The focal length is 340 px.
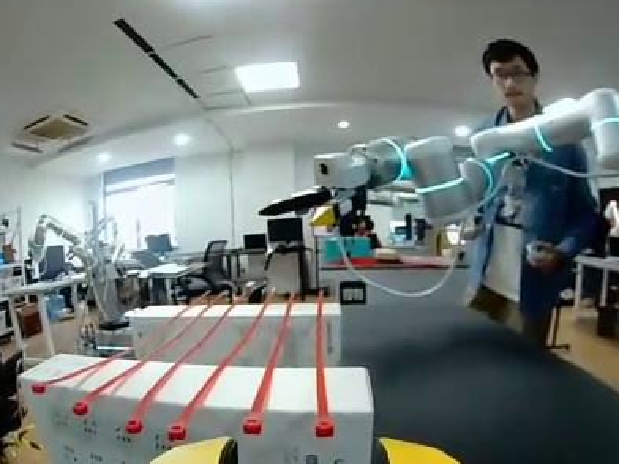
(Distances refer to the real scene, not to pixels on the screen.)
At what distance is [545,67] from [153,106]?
165.97 inches

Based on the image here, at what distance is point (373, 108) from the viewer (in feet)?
13.261

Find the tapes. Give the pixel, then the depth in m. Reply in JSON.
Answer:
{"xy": [256, 359], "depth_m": 0.380}

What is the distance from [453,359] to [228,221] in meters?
5.253

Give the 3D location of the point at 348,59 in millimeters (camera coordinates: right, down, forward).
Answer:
(362, -1702, 2929)

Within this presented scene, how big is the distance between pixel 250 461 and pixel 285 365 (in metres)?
0.224

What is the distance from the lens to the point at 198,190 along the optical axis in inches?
217.05

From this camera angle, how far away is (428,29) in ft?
7.511

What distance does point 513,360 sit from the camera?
44.1cm

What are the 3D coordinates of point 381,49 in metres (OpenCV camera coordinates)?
(0.641, -1.722, 2.724)

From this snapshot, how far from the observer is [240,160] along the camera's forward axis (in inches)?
215.83

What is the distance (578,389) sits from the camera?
1.014 ft

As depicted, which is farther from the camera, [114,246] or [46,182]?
[46,182]

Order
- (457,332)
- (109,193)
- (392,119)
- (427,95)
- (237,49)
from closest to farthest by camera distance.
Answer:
(457,332) < (237,49) < (427,95) < (392,119) < (109,193)

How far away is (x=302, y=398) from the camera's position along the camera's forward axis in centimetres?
17.2

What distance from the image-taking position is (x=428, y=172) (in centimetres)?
60.9

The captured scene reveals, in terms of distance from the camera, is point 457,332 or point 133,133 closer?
point 457,332

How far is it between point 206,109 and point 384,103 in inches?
86.44
